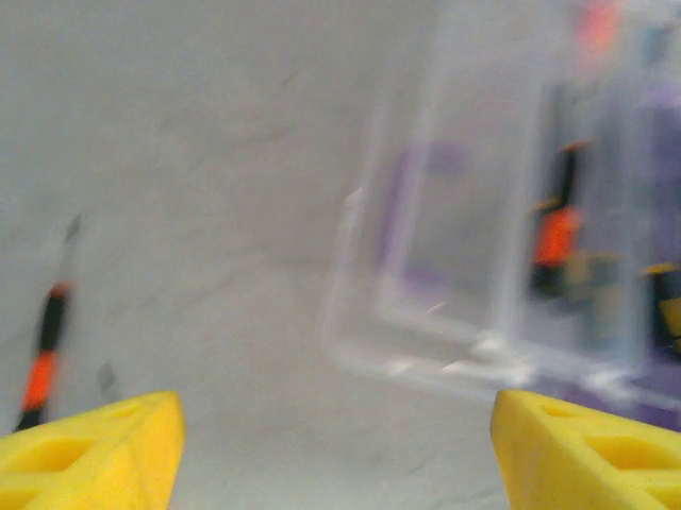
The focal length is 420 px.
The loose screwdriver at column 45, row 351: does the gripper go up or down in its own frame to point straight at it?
down

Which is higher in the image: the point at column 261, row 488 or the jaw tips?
The jaw tips

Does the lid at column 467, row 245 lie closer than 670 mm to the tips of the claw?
Yes

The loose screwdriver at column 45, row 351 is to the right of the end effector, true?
No

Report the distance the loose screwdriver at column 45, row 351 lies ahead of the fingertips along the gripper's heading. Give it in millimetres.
149

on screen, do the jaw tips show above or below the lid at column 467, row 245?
Below

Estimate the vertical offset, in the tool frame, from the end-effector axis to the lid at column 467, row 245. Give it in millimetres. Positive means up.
-70

